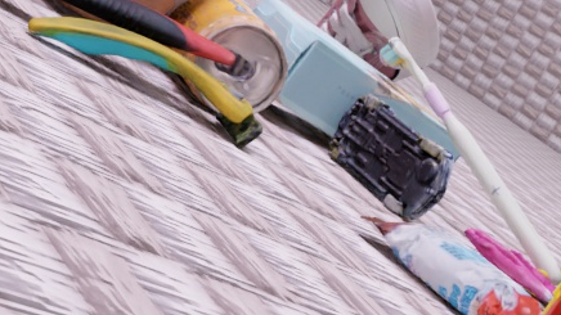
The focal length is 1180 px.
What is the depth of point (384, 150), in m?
0.715
